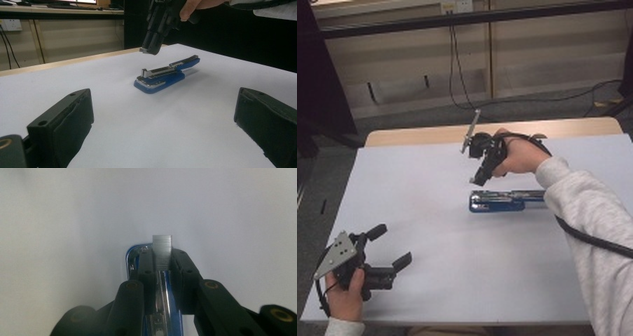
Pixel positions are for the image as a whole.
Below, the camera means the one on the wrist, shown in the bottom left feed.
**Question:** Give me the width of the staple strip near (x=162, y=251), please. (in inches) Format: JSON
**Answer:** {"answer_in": 0.4}

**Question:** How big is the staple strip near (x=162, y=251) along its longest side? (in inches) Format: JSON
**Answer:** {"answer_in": 0.9}

